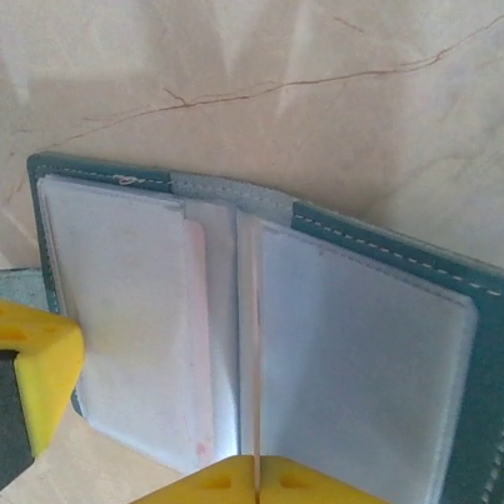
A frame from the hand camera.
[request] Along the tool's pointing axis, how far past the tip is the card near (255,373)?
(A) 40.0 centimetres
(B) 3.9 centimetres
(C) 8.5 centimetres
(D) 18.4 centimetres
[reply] (B)
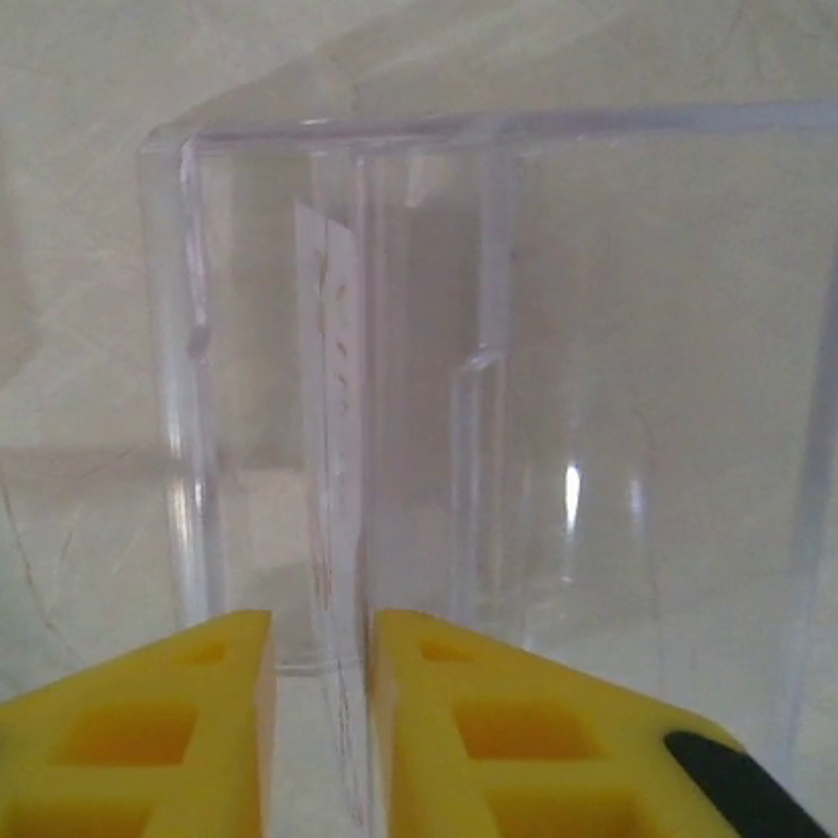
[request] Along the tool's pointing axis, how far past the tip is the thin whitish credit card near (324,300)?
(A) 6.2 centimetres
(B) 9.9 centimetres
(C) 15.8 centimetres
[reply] (A)
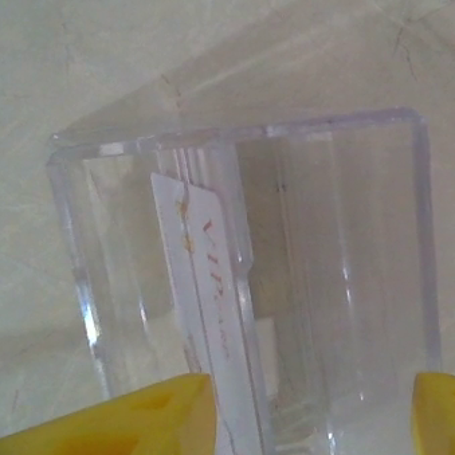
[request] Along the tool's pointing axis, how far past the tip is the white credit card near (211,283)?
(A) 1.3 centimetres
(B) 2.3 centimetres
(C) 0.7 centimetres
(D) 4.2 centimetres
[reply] (B)
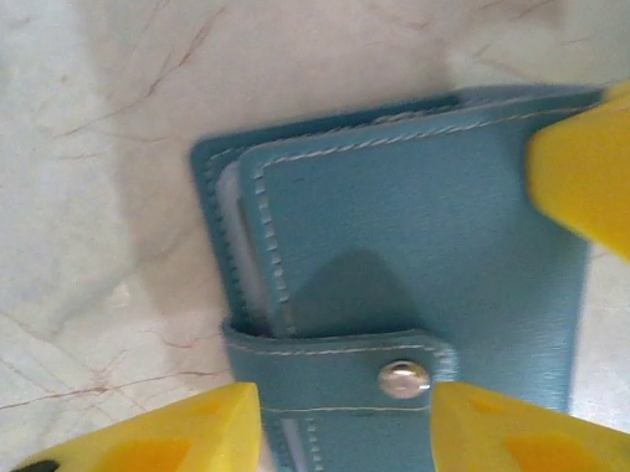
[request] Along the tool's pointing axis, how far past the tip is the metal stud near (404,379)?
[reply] 0.8 centimetres
